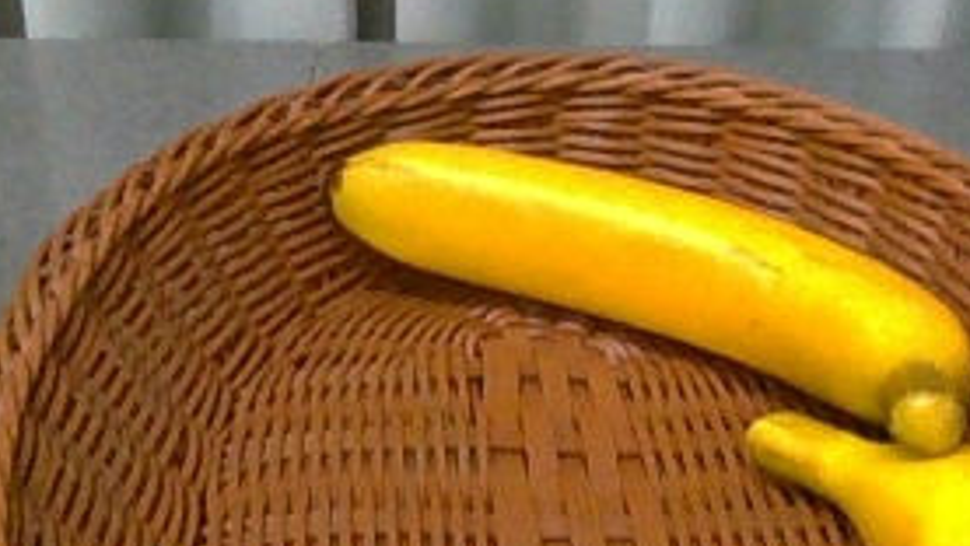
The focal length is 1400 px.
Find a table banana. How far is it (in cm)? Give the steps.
Pixel: (705, 271)
Edges: (639, 328), (688, 194)
Span in the image = sqrt((688 - 639)**2 + (328 - 194)**2) = 143 px
Actual span ~ 3.9 cm
Depth = focal length * actual span / span in the image = 1400 * 3.9 / 143 = 38.2 cm
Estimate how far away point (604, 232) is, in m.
0.38
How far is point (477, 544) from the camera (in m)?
0.32
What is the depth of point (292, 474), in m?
0.34
